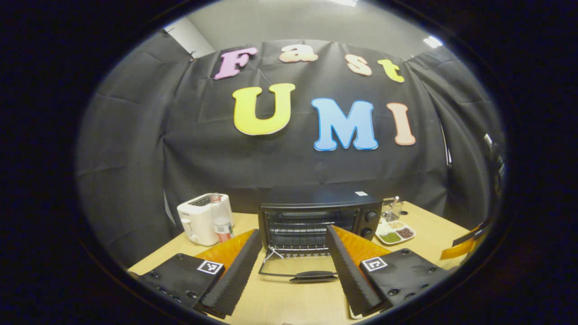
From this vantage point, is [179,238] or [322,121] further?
[322,121]

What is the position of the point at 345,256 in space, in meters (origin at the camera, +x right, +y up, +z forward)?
(0.041, -0.075, 0.080)

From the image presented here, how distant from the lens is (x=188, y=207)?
395mm

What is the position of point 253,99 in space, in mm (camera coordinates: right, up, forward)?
(-195, 415, 709)

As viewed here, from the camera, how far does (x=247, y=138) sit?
0.709 metres

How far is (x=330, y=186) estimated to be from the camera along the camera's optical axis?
0.561m

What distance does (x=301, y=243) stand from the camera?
40.9cm

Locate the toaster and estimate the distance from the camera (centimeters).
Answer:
(201,218), 38.5 centimeters

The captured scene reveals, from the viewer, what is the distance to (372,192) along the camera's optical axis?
0.689 m

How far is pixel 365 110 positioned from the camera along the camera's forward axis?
26.92 inches

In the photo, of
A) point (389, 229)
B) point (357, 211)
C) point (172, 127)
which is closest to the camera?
point (357, 211)

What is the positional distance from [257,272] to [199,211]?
28.1 centimetres

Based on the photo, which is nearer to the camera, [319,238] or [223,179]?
[319,238]

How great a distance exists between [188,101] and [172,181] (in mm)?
608

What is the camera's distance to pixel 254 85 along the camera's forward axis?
713mm

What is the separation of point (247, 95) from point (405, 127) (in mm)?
989

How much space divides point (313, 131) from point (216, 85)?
2.340ft

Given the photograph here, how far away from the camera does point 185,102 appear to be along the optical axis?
2.281ft
